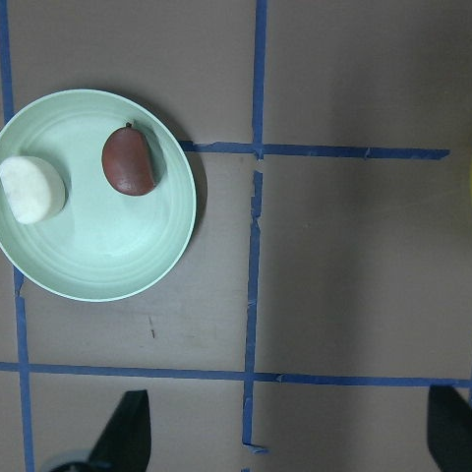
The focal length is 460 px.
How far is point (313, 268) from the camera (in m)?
0.465
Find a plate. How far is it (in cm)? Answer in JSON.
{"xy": [111, 243], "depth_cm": 45.8}
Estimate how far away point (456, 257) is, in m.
0.460
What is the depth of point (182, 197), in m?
0.439
